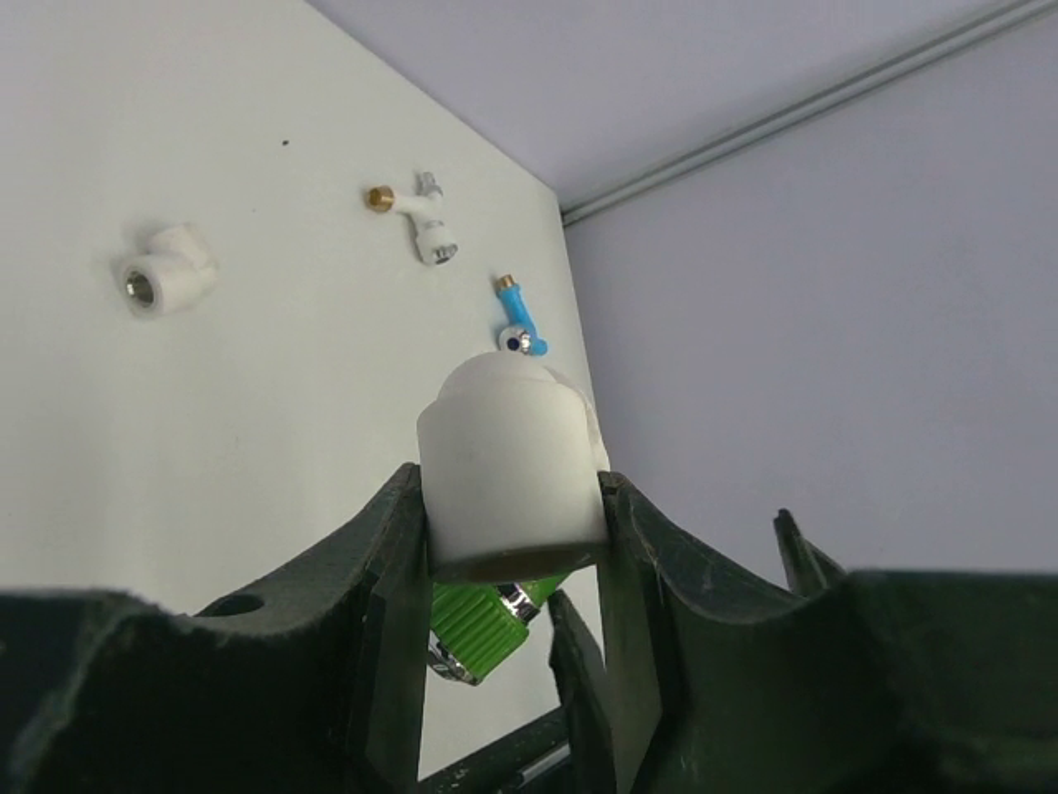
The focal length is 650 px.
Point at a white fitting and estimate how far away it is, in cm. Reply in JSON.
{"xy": [505, 455], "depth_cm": 12.1}
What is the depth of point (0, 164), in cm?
35.2
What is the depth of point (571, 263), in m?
1.054
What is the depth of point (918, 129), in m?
0.812
